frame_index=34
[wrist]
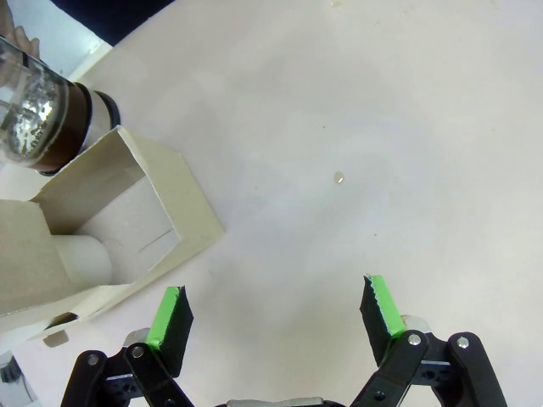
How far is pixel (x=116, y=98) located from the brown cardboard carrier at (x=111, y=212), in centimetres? 11.5 cm or so.
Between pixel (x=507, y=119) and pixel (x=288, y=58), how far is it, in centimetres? About 21.3 cm.
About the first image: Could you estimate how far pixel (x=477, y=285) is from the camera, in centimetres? About 21.3 cm.
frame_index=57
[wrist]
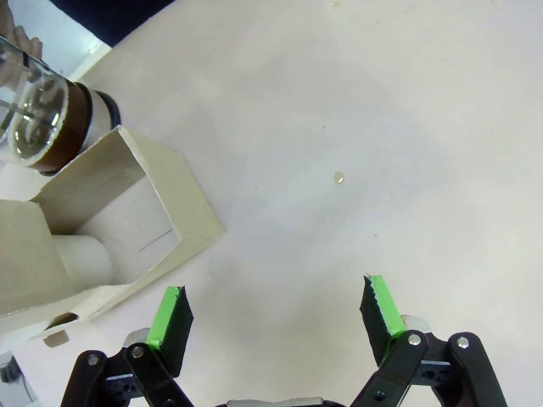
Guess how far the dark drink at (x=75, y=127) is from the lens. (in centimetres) Maybe 20.1 cm.
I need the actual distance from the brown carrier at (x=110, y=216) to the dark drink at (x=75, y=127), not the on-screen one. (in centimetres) I'd say 9.3 cm.
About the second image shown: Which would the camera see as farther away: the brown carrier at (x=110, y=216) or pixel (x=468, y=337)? The brown carrier at (x=110, y=216) lies farther out.
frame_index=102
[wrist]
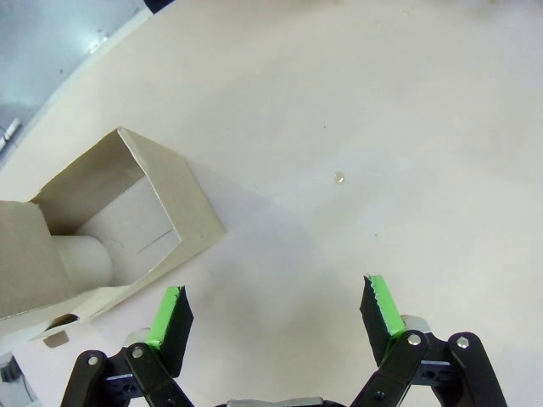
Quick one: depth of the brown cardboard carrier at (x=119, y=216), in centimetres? Somewhere near 25.9 cm.
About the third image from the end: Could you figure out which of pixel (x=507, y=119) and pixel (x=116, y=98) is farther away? Pixel (x=116, y=98) is further away.
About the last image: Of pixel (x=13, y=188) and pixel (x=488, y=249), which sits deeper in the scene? Pixel (x=13, y=188) is deeper.
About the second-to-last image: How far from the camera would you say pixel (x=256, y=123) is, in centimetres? It's about 24.9 cm away.
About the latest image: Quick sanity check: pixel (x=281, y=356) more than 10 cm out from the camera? yes
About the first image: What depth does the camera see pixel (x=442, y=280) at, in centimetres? About 21.8 cm from the camera.
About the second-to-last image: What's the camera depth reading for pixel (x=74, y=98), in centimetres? It's about 19.4 cm away.
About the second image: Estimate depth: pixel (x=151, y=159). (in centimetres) I'd say 18.1 cm.
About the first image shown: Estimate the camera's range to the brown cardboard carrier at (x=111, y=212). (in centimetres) Somewhere near 26.1 cm.
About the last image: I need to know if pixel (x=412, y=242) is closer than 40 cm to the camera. yes
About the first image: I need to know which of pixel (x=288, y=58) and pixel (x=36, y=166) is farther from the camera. Pixel (x=288, y=58) is further away.
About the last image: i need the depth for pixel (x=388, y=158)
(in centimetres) It's roughly 23.1 cm from the lens.
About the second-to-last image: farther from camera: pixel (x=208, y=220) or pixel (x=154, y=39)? Pixel (x=154, y=39) lies farther out.
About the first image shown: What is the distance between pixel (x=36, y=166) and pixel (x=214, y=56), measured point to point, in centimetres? My estimate is 18.5 cm.
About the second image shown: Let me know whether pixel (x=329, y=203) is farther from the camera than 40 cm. no
